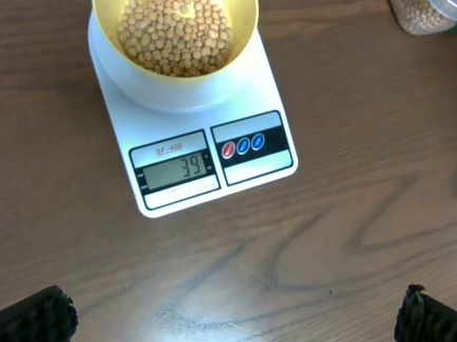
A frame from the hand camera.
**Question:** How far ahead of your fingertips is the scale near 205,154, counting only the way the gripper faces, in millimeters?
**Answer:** I'd say 220mm.

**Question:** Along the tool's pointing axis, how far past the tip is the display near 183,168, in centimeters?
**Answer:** I'd say 21.0cm.

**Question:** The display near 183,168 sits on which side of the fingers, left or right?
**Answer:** From what I can see, left.

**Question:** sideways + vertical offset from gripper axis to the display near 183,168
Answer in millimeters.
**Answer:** You'd move 48mm left and 44mm down.

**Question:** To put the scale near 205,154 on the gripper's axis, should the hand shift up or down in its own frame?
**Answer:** Move the gripper down.

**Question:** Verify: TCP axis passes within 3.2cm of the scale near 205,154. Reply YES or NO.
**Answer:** NO.

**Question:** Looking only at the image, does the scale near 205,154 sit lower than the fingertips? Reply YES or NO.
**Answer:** NO.

